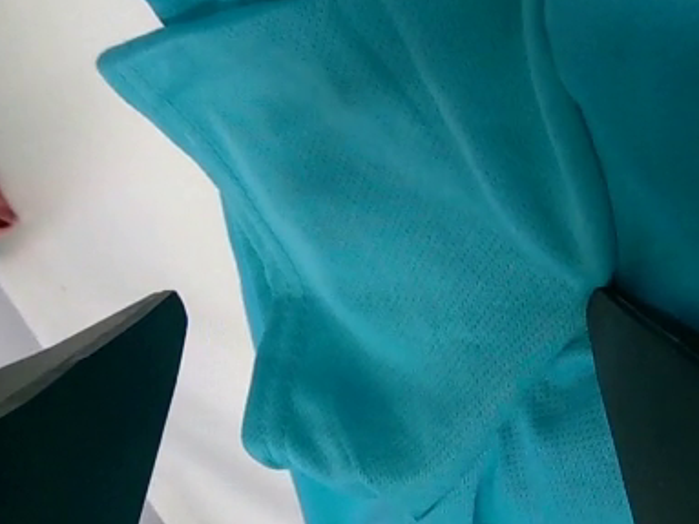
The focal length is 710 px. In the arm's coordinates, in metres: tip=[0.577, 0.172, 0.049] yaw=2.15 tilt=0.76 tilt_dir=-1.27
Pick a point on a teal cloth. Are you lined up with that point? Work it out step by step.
Teal cloth: pixel (464, 108)
Where the gripper would land if it went straight down: (433, 267)
Error right in the image ≈ 0.002 m
Error up in the image ≈ 0.039 m
Image right, in the arm's axes = (cos(yaw), sin(yaw)) = (cos(2.15), sin(2.15)) = (-0.547, 0.837)
Image up, in the arm's axes = (-sin(yaw), cos(yaw)) = (-0.837, -0.547)
Move = error right * image right + error up * image up = 0.002 * (-0.547, 0.837) + 0.039 * (-0.837, -0.547) = (-0.034, -0.020) m
Goal = tip + move = (0.577, 0.172) + (-0.034, -0.020) = (0.543, 0.152) m
Length of the move = sqrt((-0.034)^2 + (-0.020)^2) = 0.039 m
Lined up (within 0.02 m)? 0.039 >= 0.02, so no
